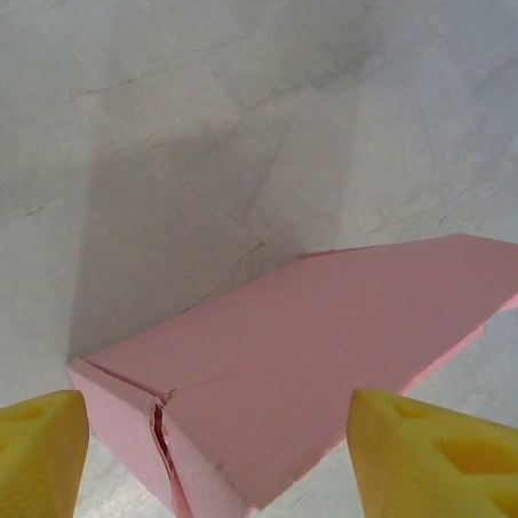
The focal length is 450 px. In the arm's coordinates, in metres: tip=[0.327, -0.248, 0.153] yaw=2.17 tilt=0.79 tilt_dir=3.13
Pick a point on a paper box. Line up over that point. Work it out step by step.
Paper box: at (217, 404)
Spot straight below the gripper: (139, 388)
Gap right in the image ≈ 0.013 m
Gap up in the image ≈ -0.003 m
Image right, in the arm's axes = (cos(yaw), sin(yaw)) = (cos(2.17), sin(2.17)) = (-0.564, 0.826)
Image up, in the arm's axes = (-sin(yaw), cos(yaw)) = (-0.826, -0.564)
Move = gap right * image right + gap up * image up = 0.013 * (-0.564, 0.826) + (-0.003) * (-0.826, -0.564) = (-0.005, 0.012) m
New position = tip + move = (0.327, -0.248) + (-0.005, 0.012) = (0.322, -0.236) m
Distance to move = sqrt((-0.005)^2 + 0.012^2) = 0.013 m
Already lined up (within 0.02 m)? 0.013 < 0.02, so yes
